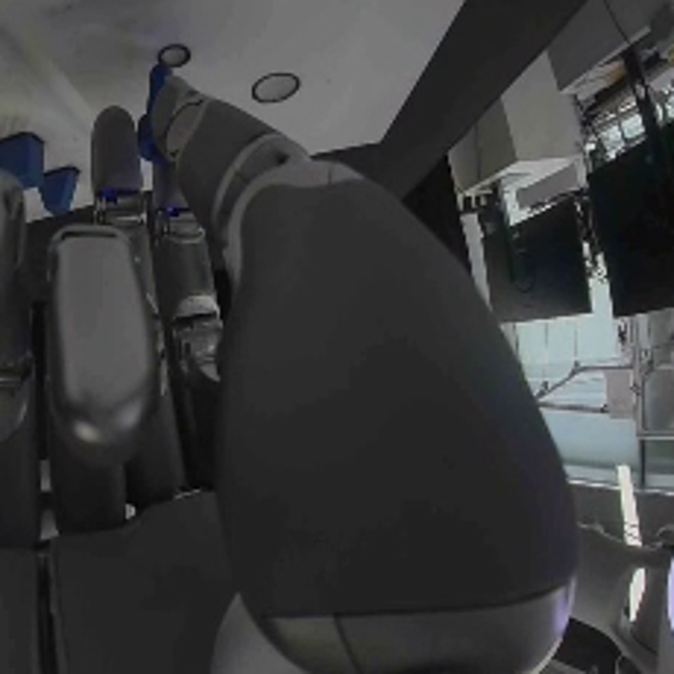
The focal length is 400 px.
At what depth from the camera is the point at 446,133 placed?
307mm

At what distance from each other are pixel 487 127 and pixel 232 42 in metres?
1.646

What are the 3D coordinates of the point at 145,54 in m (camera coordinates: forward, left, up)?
(0.110, 0.065, 0.079)

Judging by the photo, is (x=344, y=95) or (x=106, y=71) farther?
(x=344, y=95)

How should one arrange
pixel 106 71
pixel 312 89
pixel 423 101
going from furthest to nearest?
pixel 423 101 → pixel 312 89 → pixel 106 71

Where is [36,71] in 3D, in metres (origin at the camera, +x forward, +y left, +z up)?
(0.096, 0.103, 0.073)

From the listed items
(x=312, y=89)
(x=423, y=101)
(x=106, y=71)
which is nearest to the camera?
(x=106, y=71)

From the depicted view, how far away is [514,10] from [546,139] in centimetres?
166.7

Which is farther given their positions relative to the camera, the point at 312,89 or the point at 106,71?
the point at 312,89

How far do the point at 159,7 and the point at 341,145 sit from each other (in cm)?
18.4

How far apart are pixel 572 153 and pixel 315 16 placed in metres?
1.874

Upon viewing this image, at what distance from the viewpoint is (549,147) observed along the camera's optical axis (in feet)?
4.971

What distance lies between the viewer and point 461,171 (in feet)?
5.643

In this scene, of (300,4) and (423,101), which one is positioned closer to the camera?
(300,4)

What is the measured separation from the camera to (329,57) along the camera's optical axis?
15.0cm

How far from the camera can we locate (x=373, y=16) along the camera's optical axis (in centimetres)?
13.5

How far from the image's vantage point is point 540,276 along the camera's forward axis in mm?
1666

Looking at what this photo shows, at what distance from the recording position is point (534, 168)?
5.271 feet

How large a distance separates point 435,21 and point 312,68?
5.9cm

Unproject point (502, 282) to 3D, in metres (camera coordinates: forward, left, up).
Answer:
(1.882, -0.822, 0.191)

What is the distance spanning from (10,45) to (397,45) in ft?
0.525

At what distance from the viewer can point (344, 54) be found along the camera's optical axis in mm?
152

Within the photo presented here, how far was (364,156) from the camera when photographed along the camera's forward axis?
306 millimetres
